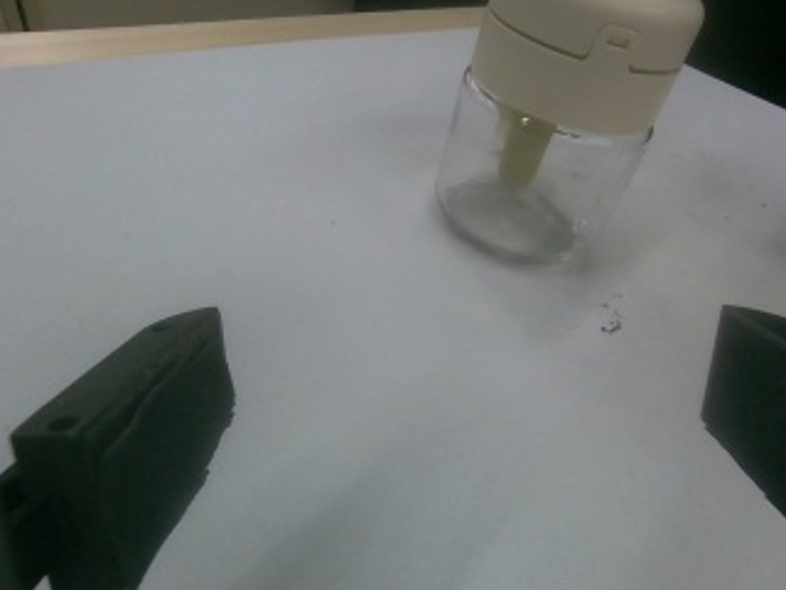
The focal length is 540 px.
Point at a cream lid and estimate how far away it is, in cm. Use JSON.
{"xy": [575, 62], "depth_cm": 18.3}
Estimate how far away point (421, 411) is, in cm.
18.0
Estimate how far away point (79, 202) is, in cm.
21.8
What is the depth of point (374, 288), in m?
0.218
